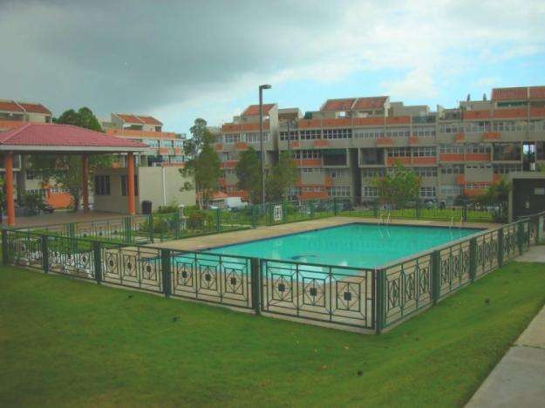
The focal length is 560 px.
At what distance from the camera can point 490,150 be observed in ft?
176

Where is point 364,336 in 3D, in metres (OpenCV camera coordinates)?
(1.33, 1.93, 8.12)

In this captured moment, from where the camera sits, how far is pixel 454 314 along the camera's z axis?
29.2 feet

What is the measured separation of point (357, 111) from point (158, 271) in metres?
55.7

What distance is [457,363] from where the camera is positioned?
18.2ft

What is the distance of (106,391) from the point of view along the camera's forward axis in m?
5.88

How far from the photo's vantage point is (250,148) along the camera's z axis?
4031 centimetres

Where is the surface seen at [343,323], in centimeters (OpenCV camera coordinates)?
(108, 182, 860)

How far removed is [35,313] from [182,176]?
23221 millimetres

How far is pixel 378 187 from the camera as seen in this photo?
31.6 m

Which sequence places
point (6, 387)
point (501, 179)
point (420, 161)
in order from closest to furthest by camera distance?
1. point (6, 387)
2. point (501, 179)
3. point (420, 161)

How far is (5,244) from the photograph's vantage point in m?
15.0

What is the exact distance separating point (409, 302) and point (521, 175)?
48.6 ft

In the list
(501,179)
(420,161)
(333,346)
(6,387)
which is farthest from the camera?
(420,161)

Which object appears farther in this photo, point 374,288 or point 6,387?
point 374,288

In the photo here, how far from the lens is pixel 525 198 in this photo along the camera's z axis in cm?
2205

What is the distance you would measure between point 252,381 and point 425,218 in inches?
869

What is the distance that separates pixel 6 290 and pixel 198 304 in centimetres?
461

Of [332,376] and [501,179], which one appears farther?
[501,179]

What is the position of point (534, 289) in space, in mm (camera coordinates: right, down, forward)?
(4404, 1441, 9414)

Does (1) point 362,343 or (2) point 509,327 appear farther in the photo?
(1) point 362,343

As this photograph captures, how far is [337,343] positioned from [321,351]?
457mm

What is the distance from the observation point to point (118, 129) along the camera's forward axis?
241ft
